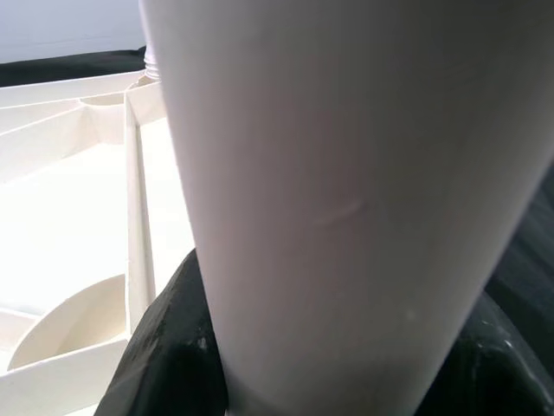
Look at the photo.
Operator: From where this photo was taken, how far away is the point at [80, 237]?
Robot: 18.5 centimetres from the camera.
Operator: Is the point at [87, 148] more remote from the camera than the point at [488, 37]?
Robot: yes
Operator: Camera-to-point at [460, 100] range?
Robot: It's 3.9 centimetres away.
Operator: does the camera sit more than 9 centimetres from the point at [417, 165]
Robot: no
